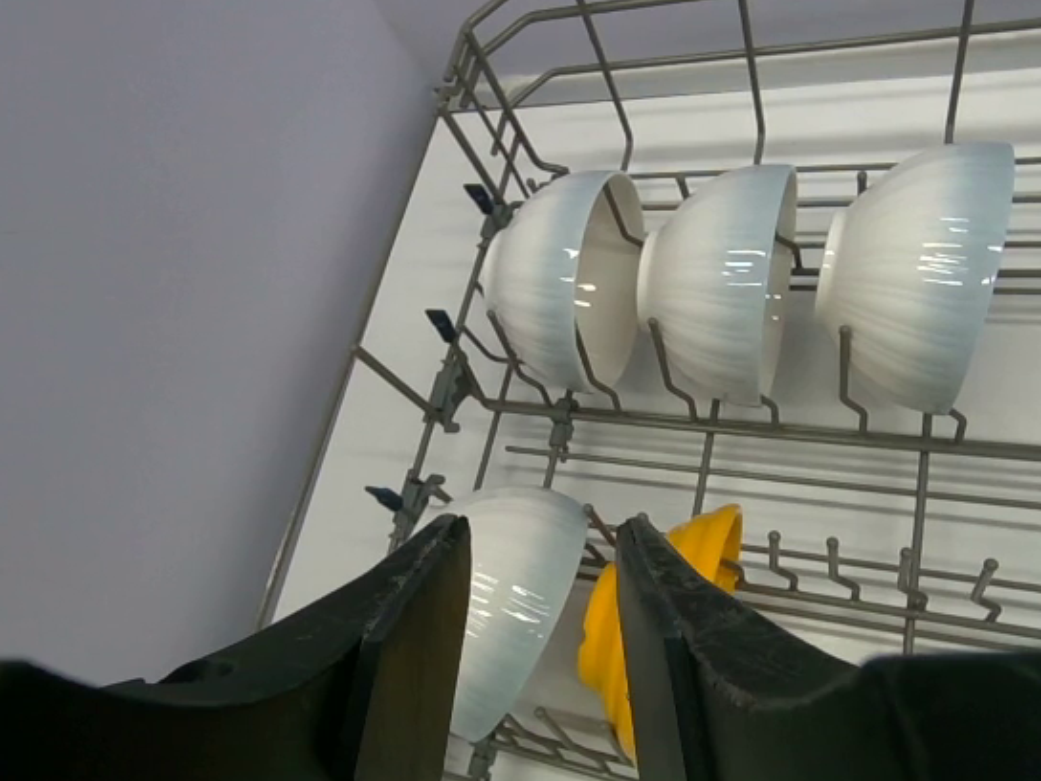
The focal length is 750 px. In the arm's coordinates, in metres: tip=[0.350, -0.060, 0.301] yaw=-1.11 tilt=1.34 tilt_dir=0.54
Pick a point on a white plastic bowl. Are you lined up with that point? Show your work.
White plastic bowl: at (504, 621)
Where the gripper would land if lowered vertically: (717, 689)
Offset right in the image ≈ -0.064 m
Offset up in the image ≈ 0.014 m
Image right, in the arm's axes = (cos(yaw), sin(yaw)) = (cos(-1.11), sin(-1.11)) = (0.445, -0.896)
Image up, in the arm's axes = (-sin(yaw), cos(yaw)) = (0.896, 0.445)
Move = offset right · image right + offset up · image up = -0.064 · (0.445, -0.896) + 0.014 · (0.896, 0.445) = (-0.016, 0.064) m
New position = tip + move = (0.350, -0.060) + (-0.016, 0.064) = (0.334, 0.004) m
Distance to move = √((-0.016)² + 0.064²) = 0.066 m
Lined up (within 0.02 m)? 0.066 ≥ 0.02, so no
